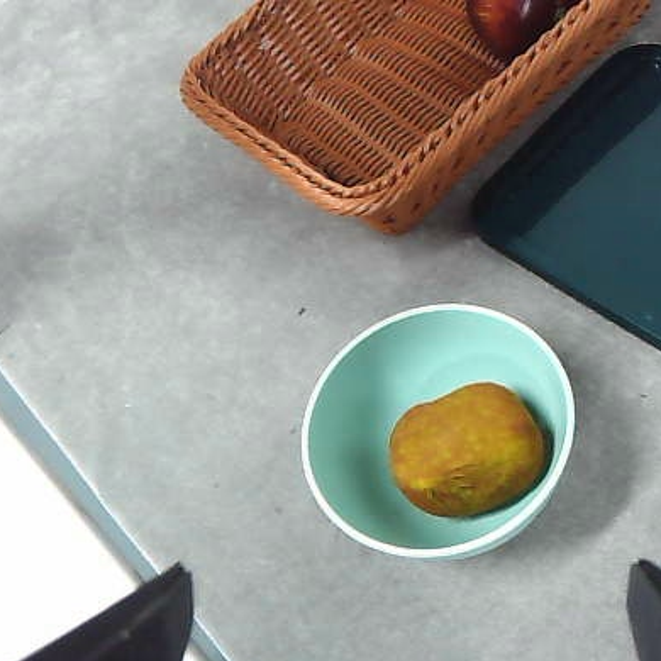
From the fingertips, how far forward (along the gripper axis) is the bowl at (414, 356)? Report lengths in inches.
10.1 inches.
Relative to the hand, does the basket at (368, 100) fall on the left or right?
Left.
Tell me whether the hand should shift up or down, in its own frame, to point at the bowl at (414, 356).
Down.
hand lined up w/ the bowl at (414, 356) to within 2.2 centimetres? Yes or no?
No.
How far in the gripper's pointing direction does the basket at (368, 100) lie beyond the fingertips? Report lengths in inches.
16.9 inches.
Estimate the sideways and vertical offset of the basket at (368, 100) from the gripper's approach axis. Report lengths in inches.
Left 1.1 inches, up 3.0 inches.
